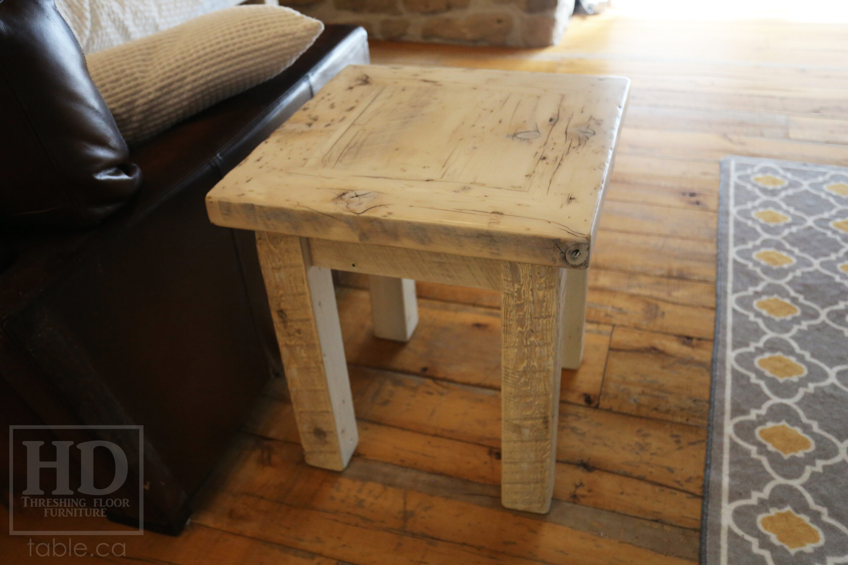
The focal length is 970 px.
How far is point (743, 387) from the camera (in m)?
1.936
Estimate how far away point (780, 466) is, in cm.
177.0
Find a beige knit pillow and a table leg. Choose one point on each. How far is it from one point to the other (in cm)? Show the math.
Beige knit pillow: pixel (197, 65), depth ~ 167.3 cm
Table leg: pixel (531, 383), depth ~ 155.7 cm
Gap in the image plane ~ 77.4 cm
Depth gap = 167.3 - 155.7 = 11.6 cm
Distance = sqrt(gap in the image plane**2 + depth gap**2) = sqrt(77.4**2 + 11.6**2) = 78.3 cm
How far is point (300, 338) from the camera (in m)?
1.665
